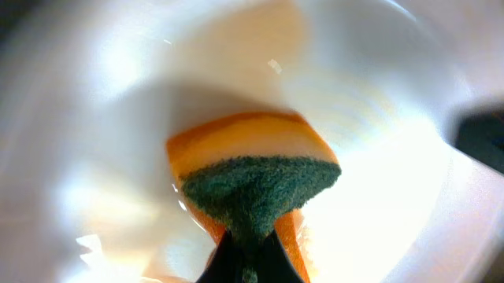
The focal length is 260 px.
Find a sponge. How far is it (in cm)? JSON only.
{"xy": [254, 162], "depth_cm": 8.5}
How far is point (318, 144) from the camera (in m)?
0.099
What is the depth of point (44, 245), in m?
0.085
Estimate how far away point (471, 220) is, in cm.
15.1
